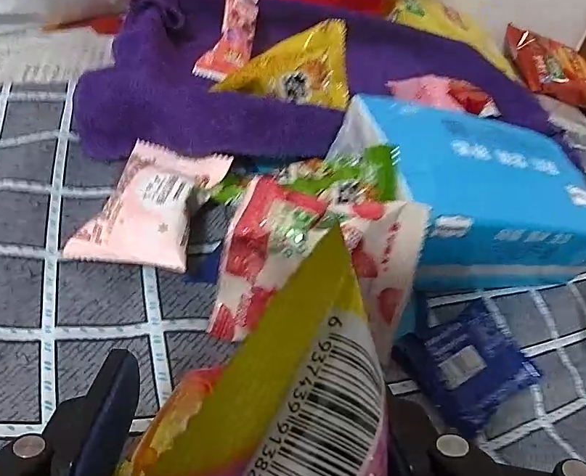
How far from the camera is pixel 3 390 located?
12.7cm

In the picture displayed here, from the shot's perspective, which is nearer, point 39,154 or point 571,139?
point 39,154

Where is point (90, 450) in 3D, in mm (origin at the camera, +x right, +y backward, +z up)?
(-38, -72, -41)

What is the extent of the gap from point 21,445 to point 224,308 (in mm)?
100

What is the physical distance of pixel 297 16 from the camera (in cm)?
37.8

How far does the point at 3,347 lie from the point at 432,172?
0.19 metres

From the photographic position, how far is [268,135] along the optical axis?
0.22 metres

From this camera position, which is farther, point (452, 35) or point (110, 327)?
point (452, 35)

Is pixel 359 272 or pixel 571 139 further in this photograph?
pixel 571 139

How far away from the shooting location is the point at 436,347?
0.592ft

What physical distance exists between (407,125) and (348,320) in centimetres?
13.6

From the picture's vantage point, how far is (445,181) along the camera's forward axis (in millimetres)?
182

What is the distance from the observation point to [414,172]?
180 mm

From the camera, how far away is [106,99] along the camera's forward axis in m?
0.20

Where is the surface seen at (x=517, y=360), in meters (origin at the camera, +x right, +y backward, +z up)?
(0.105, -0.182, -0.055)

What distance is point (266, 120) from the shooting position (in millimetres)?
221

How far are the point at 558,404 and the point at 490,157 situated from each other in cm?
13.0

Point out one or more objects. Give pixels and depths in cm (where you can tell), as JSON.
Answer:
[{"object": "red-and-white strawberry packet", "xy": [290, 265]}, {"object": "small pink stick packet", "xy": [233, 31], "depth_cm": 30.3}, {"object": "pale pink packet", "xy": [152, 214], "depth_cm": 17.8}, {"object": "yellow triangular bag", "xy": [298, 68], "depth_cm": 24.3}]
